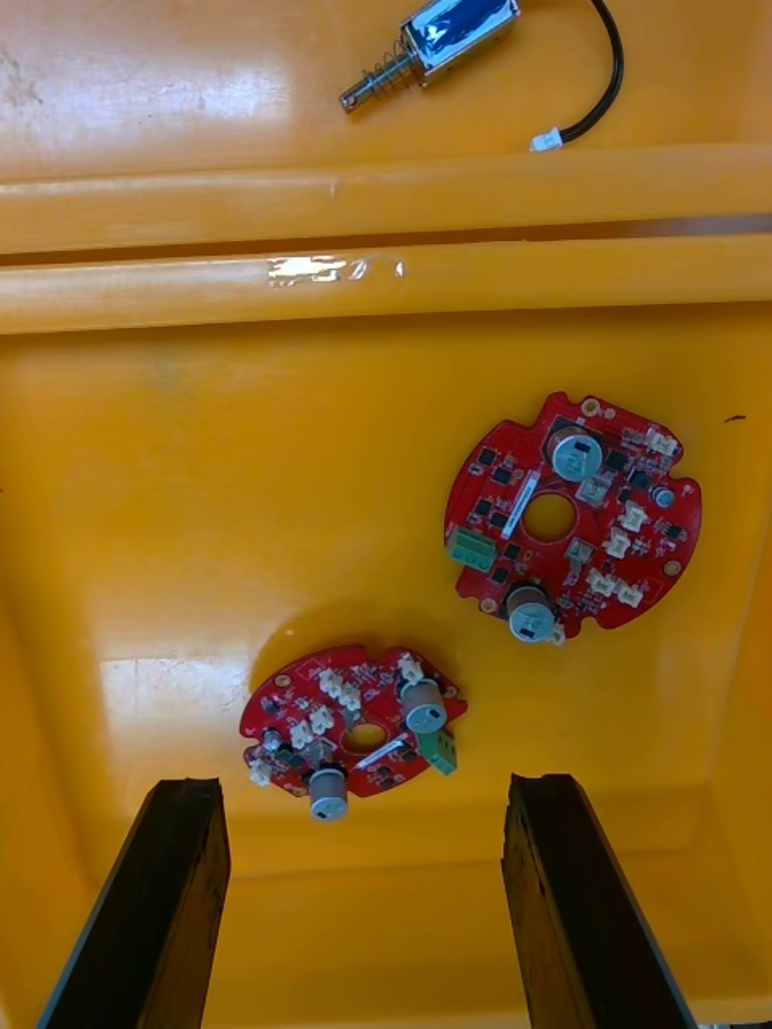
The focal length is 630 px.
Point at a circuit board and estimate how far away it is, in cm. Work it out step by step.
Pixel: (631, 534)
Endpoints: (461, 471), (686, 566)
Size in the image = √((686 - 461)² + (566 - 471)²) = 244 px
Actual size ≈ 9.1 cm
Depth = focal length · actual size / size in the image = 630 · 9.1 / 244 = 23.5 cm
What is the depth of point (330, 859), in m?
0.306
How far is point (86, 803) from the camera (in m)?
0.289
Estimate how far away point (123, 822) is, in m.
0.294
